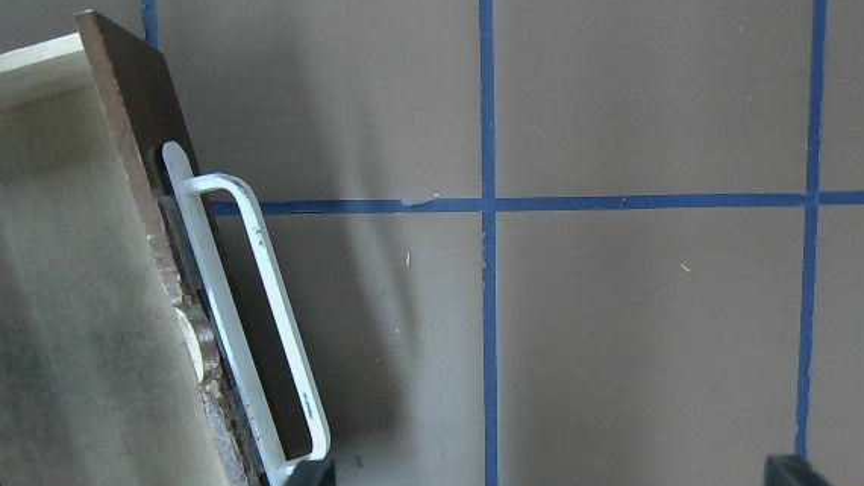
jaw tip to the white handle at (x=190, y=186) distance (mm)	274
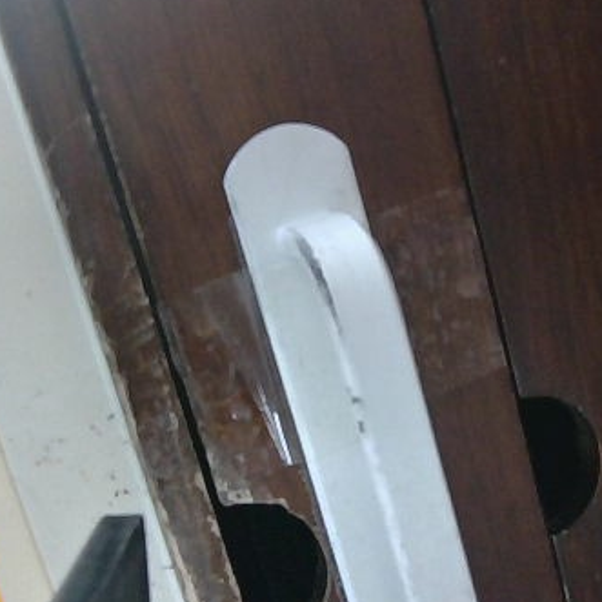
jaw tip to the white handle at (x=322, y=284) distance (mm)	45
